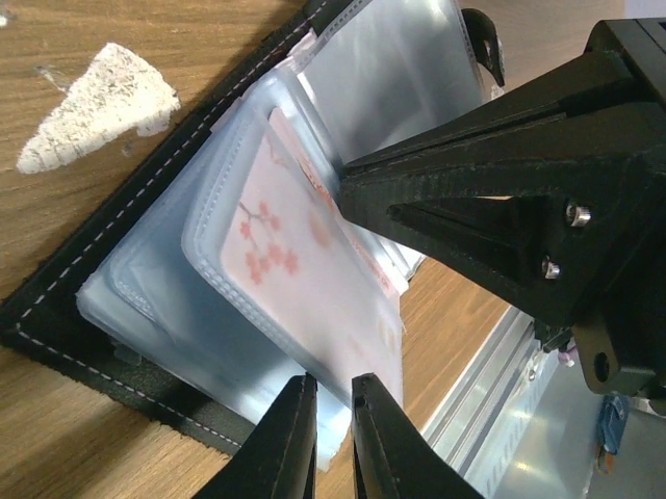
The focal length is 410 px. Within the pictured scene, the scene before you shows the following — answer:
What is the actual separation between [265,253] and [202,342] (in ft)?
0.08

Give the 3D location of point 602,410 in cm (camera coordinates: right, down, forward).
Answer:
(45.9, 26.5, 68.5)

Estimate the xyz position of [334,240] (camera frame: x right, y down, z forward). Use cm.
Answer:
(0.1, -0.4, 11.9)

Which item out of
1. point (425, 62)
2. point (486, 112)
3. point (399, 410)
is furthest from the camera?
point (425, 62)

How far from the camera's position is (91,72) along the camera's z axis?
0.08 metres

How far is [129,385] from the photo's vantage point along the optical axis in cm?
8.8

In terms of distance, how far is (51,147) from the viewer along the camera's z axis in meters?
0.07

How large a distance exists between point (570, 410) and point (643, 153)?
509mm

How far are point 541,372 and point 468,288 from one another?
18.8cm

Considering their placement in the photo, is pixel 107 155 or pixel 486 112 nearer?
pixel 107 155

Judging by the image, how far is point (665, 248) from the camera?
0.09 meters

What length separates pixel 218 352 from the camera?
3.77 inches

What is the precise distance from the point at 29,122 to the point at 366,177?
0.08 metres

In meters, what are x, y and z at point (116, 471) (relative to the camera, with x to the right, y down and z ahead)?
(-0.048, 0.049, 0.090)

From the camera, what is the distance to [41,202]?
74 mm

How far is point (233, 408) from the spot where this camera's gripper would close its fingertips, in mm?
28

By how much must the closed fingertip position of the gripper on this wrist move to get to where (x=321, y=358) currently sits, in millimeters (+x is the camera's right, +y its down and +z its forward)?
(-3, -9, 4)

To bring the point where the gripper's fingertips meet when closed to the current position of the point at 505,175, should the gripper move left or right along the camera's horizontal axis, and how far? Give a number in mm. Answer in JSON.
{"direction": "right", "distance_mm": 39}

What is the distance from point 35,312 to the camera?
2.90 inches

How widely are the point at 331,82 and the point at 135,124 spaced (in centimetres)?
5.7

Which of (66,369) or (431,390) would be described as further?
(431,390)

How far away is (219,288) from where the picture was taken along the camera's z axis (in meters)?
0.08

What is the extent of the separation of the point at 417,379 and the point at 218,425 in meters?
0.11

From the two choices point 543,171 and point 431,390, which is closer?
point 543,171

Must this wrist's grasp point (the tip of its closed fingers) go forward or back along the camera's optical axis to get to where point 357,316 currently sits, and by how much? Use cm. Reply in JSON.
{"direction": "forward", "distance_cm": 2.7}

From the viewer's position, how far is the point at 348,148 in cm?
12.7

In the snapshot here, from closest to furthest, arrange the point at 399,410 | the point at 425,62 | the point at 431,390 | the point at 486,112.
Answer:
the point at 399,410, the point at 486,112, the point at 425,62, the point at 431,390
